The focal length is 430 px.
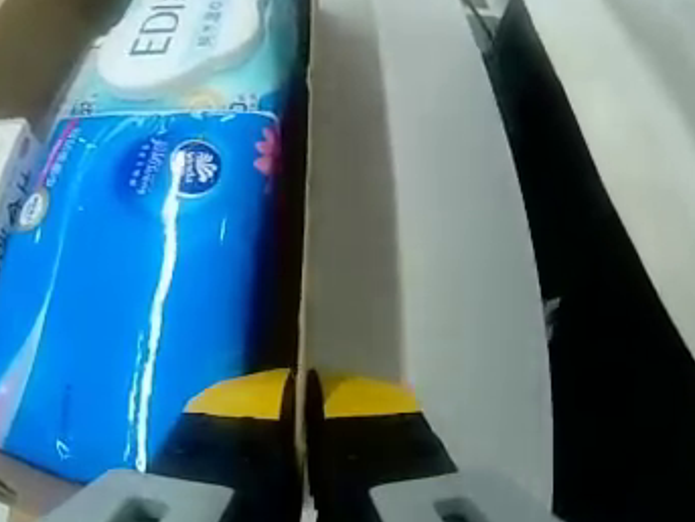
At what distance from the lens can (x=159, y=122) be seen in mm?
133

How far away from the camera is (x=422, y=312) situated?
17.5 centimetres

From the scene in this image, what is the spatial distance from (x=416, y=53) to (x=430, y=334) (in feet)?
0.546

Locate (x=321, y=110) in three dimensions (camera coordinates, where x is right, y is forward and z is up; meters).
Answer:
(-0.013, 0.212, 0.078)

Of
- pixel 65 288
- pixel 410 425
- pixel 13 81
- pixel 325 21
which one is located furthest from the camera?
pixel 325 21

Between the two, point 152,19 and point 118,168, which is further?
point 152,19

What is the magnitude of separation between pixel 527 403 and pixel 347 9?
0.834 feet

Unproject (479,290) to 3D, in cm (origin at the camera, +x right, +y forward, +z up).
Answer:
(5.7, 18.0, -1.4)

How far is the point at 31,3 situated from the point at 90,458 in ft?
0.672

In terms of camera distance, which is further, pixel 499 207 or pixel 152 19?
pixel 499 207

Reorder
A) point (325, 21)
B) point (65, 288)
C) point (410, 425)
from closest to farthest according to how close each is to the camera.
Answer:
1. point (410, 425)
2. point (65, 288)
3. point (325, 21)

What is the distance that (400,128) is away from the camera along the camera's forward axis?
211 mm

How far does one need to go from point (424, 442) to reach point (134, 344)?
0.077m

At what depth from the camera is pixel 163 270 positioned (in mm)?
113

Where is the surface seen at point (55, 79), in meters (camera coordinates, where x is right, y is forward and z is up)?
(-0.153, 0.172, 0.091)

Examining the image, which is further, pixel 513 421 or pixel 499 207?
pixel 499 207

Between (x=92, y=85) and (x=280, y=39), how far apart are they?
3.35 inches

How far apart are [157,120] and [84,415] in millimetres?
101

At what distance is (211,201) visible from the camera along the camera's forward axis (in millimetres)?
122

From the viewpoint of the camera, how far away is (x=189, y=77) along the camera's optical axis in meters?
0.143

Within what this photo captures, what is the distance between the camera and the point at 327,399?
0.092 m

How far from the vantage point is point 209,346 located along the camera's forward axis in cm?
10.9

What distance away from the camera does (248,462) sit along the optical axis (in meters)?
0.071
